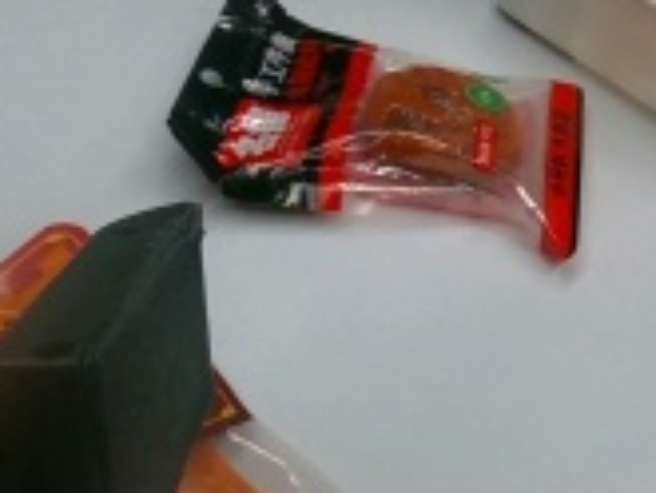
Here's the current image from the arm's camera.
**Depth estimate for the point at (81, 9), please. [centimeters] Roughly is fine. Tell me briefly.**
The point at (81, 9) lies at roughly 39 centimeters from the camera.

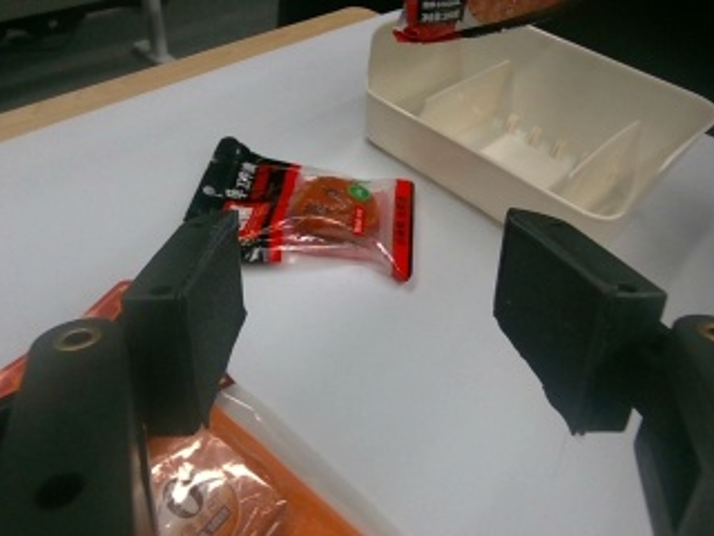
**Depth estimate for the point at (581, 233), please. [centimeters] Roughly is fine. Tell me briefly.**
The point at (581, 233) lies at roughly 10 centimeters from the camera.

